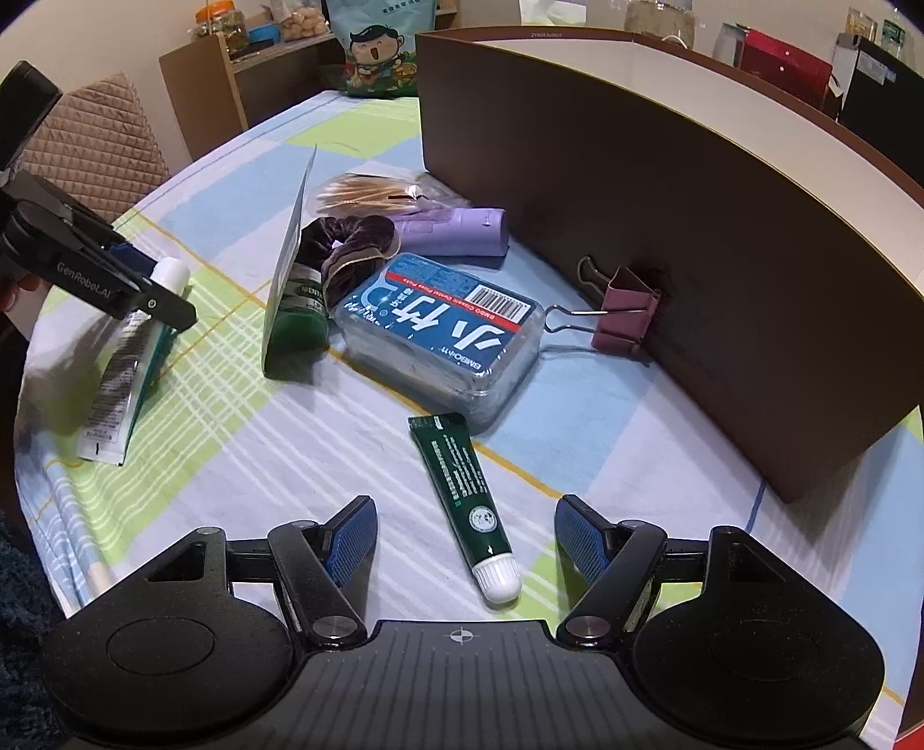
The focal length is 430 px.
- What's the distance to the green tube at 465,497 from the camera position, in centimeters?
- Depth: 15.7 cm.
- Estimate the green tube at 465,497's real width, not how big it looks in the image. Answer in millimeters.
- Somewhere near 18 mm.
